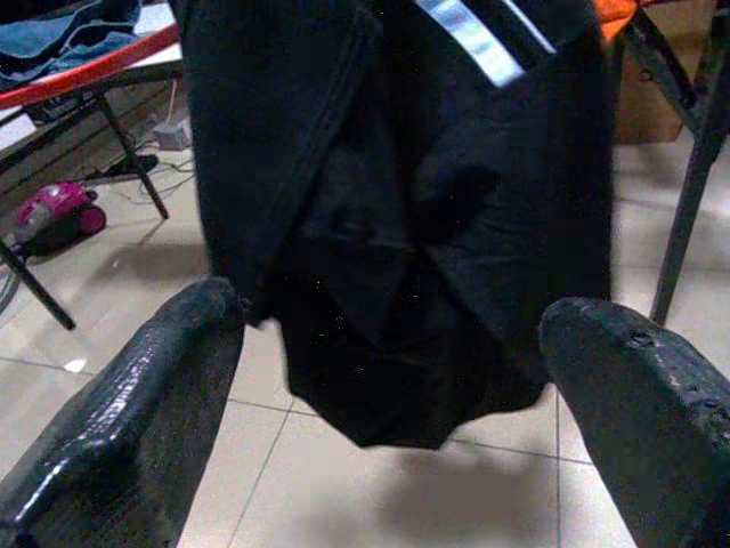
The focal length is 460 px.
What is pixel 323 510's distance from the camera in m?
0.817

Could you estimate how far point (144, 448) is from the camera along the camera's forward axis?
60 mm

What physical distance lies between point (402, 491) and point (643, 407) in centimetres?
83.6

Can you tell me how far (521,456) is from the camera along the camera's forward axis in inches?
32.23

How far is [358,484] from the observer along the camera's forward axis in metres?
0.836

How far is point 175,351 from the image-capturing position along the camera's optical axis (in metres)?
0.070

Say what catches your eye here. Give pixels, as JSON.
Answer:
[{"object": "black garment", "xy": [399, 218]}]

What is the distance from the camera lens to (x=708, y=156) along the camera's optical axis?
69.3 centimetres

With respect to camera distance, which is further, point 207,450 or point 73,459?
point 207,450

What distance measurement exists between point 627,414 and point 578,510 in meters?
0.827

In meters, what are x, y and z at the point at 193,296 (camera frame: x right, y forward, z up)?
(-0.031, 0.086, -0.006)

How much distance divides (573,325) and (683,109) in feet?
2.760

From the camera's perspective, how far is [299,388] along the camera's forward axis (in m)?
0.451

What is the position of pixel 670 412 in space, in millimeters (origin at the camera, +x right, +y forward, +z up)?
(44, 65, -21)

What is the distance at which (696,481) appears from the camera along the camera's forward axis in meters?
0.061

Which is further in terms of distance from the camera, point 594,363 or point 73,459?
point 594,363

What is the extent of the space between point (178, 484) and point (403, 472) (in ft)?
2.777

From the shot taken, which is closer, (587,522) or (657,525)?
(657,525)
